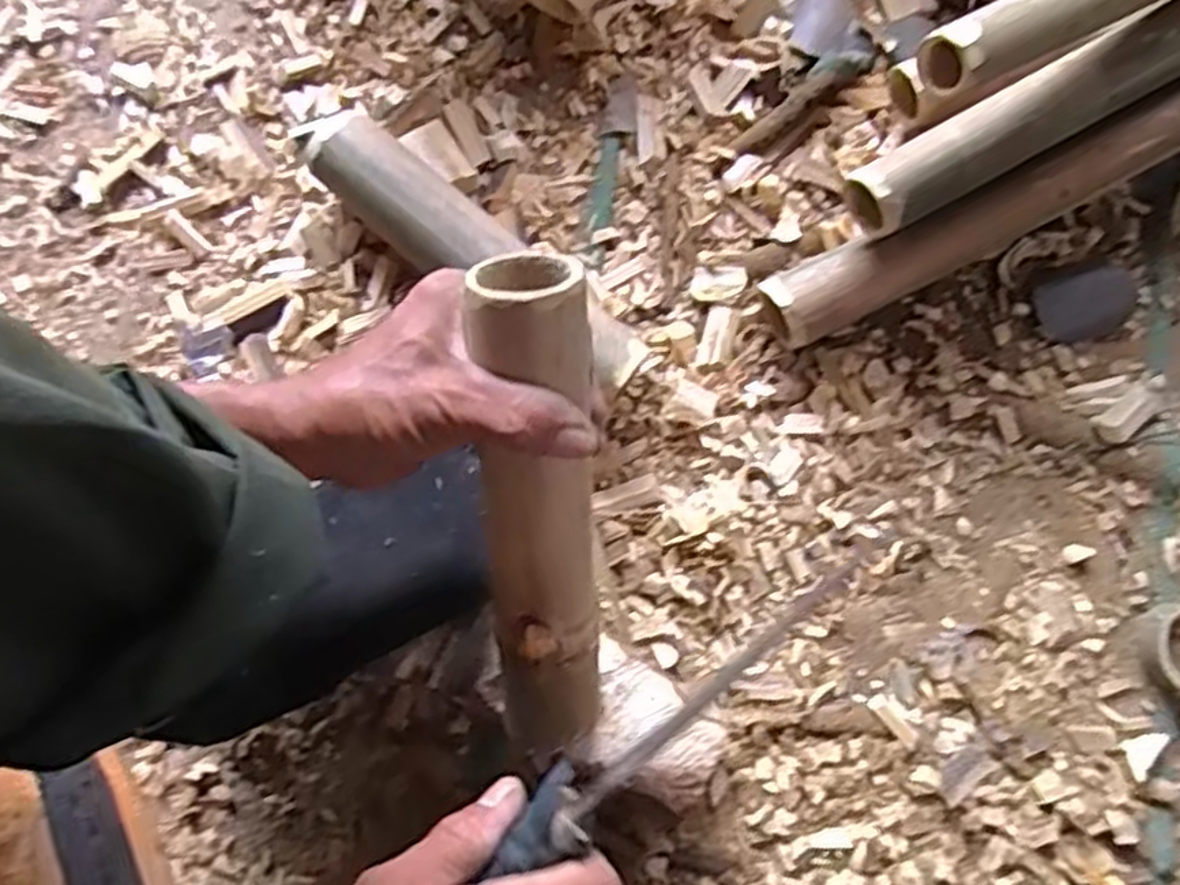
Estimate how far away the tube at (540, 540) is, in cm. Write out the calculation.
Edge pixels: (520, 252), (569, 755)
Actual size ≈ 24.3 cm
Apparent size = √((569 − 520)² + (755 − 252)²) = 505 px
Focal length ≈ 880 px
Distance from the camera = focal length × actual size / apparent size = 880 × 24.3 / 505 = 42.3 cm
